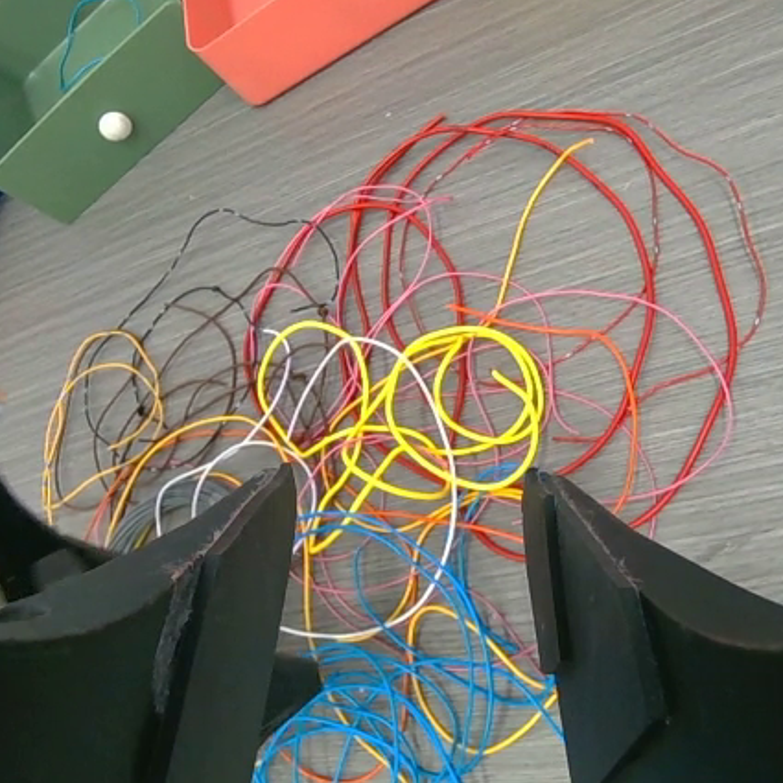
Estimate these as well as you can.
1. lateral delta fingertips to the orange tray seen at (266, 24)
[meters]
Left by 0.094 meters.
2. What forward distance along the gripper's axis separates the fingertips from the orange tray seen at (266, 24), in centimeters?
37.4 centimeters.
